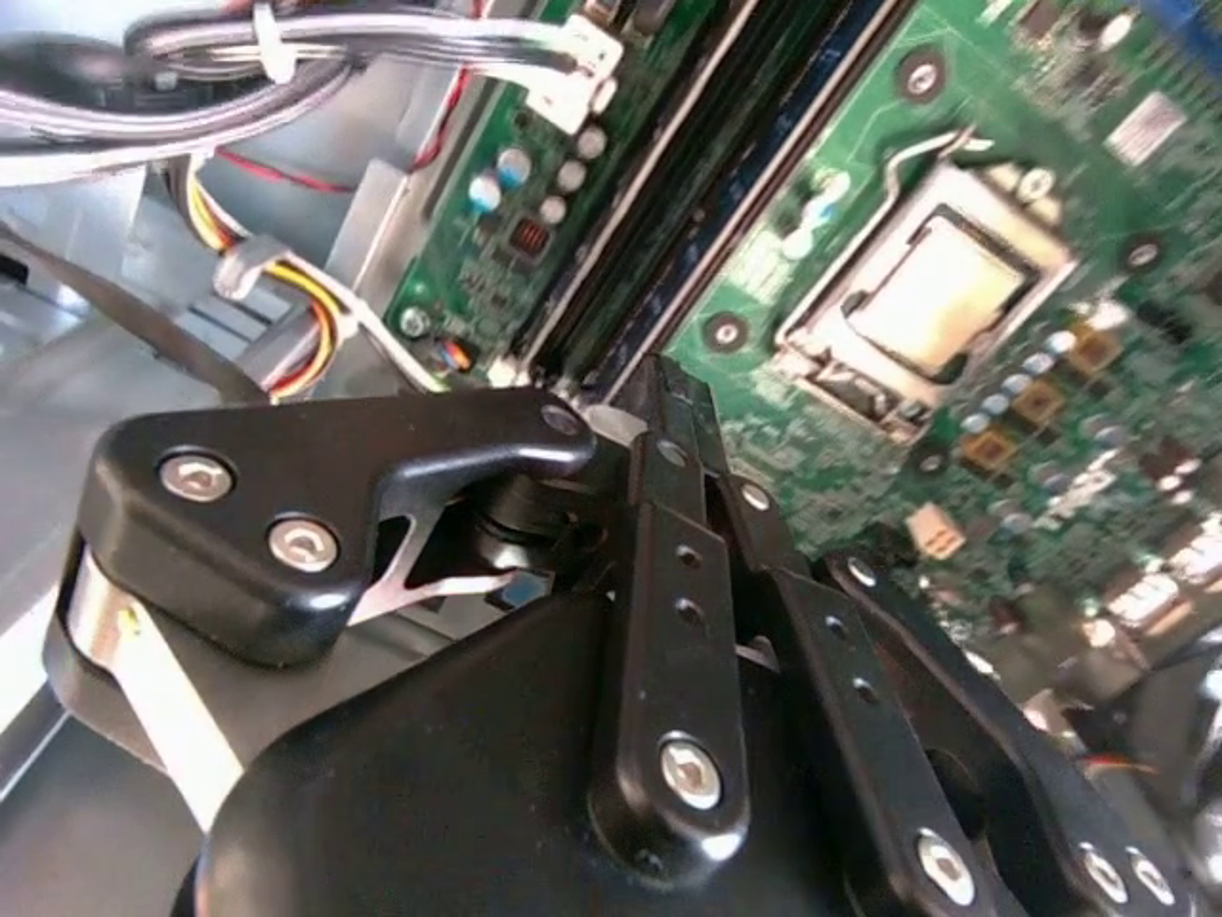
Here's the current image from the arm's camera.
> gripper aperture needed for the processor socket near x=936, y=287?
6.7 cm.
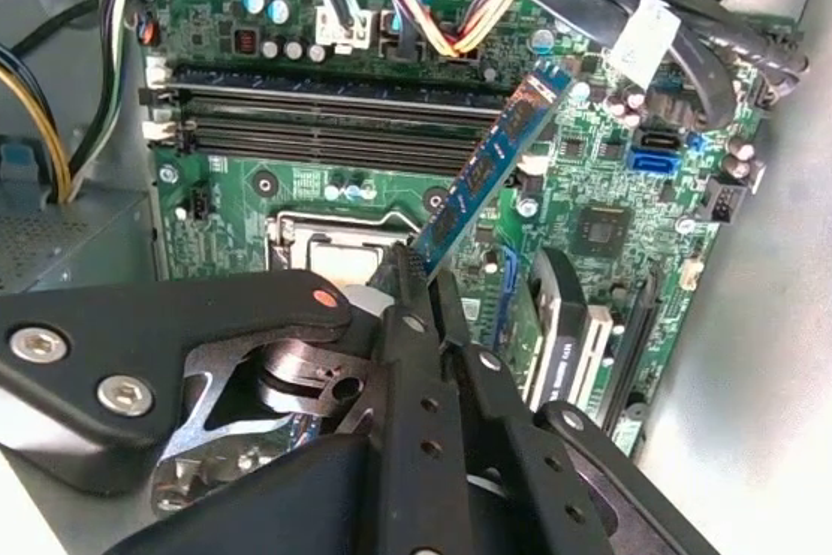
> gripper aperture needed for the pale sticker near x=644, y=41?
1.4 cm.
